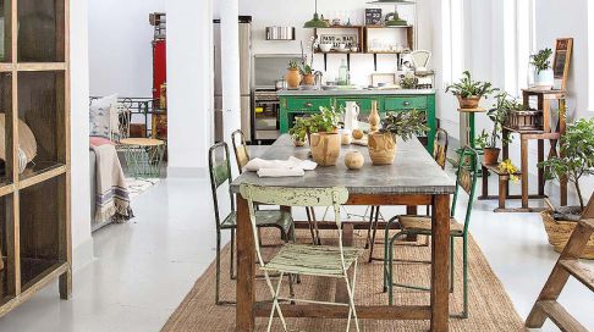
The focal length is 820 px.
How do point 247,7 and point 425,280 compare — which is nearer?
point 425,280

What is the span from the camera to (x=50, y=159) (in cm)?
511

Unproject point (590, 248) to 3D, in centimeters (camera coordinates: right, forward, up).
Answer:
(218, 608, -61)

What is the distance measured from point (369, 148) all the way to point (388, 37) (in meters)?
12.3

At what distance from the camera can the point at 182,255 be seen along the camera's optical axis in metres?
6.46

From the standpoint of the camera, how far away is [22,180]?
448 cm

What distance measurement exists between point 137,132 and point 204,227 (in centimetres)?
670

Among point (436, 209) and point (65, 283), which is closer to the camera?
point (436, 209)

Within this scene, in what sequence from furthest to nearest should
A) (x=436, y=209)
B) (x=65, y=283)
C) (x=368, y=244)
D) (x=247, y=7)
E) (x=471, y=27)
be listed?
1. (x=247, y=7)
2. (x=471, y=27)
3. (x=368, y=244)
4. (x=65, y=283)
5. (x=436, y=209)

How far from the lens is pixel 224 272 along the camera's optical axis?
5827 millimetres

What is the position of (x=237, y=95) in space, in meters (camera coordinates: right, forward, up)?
(-0.84, 11.67, 1.00)

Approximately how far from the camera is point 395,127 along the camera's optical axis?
4.79 meters

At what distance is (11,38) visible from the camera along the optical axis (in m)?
4.39

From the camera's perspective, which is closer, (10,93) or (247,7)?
(10,93)

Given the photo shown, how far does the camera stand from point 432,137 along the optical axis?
13807 mm

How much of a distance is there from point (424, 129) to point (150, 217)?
4.14 metres

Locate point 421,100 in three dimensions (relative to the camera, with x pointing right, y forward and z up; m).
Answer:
(1.99, 13.21, 1.05)

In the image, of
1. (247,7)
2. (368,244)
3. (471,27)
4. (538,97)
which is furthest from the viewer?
(247,7)

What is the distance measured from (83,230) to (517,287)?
3.14m

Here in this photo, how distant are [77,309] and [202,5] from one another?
6.76m

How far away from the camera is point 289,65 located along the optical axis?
15446mm

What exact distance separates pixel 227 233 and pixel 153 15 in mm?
8313

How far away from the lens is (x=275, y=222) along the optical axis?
5083 millimetres
